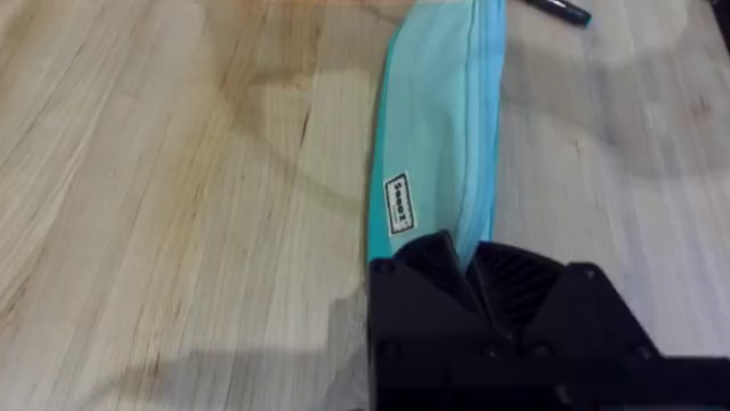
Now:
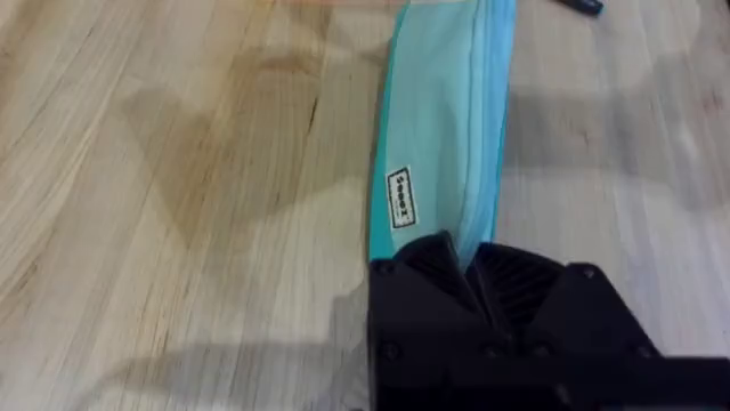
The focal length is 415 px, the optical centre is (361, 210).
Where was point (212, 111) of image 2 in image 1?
[203, 127]
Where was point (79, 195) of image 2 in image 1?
[68, 215]
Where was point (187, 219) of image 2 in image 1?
[178, 237]
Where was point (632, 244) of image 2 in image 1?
[625, 254]
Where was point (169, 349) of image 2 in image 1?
[161, 371]
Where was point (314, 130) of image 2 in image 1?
[305, 145]
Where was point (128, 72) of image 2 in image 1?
[118, 89]
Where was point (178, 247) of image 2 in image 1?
[169, 265]
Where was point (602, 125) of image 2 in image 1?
[593, 134]
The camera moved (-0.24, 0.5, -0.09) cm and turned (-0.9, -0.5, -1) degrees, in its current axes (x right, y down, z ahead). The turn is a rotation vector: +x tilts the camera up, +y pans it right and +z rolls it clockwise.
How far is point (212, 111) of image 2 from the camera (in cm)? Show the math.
Same point in image 1: (203, 127)
Lens distortion: small
With the camera's turn undone = (203, 127) rotated by (0.9, 0.5, 1) degrees = (208, 118)
Shift in y = 118 - 111 = 7 px, too small to triangulate
Depth ≈ 29.3 cm
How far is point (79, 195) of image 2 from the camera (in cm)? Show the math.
Same point in image 1: (68, 215)
Lens distortion: small
With the camera's turn undone = (68, 215) rotated by (0.9, 0.5, 1) degrees = (73, 203)
Shift in y = 203 - 195 = 8 px, too small to triangulate
Depth ≈ 25.9 cm
